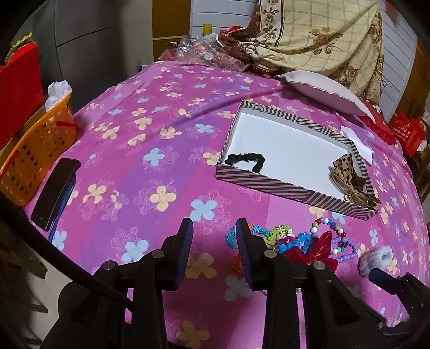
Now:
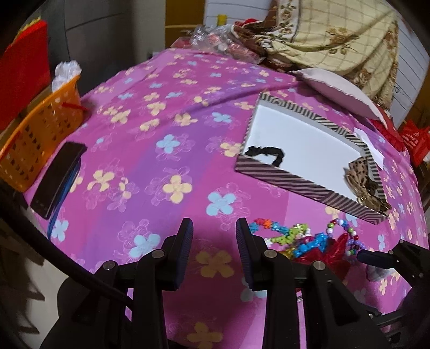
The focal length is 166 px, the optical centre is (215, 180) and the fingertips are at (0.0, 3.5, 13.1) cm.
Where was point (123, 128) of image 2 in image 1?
[113, 144]
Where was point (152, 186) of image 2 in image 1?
[140, 197]
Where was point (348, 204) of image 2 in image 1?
[332, 202]
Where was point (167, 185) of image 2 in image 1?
[154, 195]
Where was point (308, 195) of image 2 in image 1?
[290, 197]
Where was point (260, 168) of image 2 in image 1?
[240, 174]
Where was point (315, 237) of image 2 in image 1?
[297, 237]
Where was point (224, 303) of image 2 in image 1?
[209, 302]
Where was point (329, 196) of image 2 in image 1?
[311, 196]
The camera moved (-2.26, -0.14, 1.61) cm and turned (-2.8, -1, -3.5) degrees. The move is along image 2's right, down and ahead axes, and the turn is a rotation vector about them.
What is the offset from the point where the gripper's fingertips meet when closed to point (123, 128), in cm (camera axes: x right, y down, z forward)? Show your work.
Same point in image 1: (113, 144)
Lens distortion: too large to triangulate
Depth ≈ 27.3 cm
Right of the camera ≈ -17.8 cm
Down from the camera ≈ -10.0 cm
Offset = (right, down, depth) - fingertips = (-17.8, -10.0, 27.3) - (0.0, 3.5, 13.1) = (-17.8, -13.5, 14.2) cm
Is that point where the fingertips would close? no
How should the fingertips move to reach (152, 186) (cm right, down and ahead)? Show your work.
Same point in image 1: (140, 197)
Lens distortion: small
Corrected for the turn = (140, 197) rotated by (2.8, 1, 3.5) degrees = (143, 184)
Shift in x = 143 - 152 = -9 px, too small to triangulate
Depth ≈ 21.9 cm
Right of the camera ≈ -8.8 cm
Down from the camera ≈ 0.9 cm
Offset = (right, down, depth) - fingertips = (-8.8, 0.9, 21.9) - (0.0, 3.5, 13.1) = (-8.8, -2.6, 8.8) cm
Is that point where the fingertips would close? no
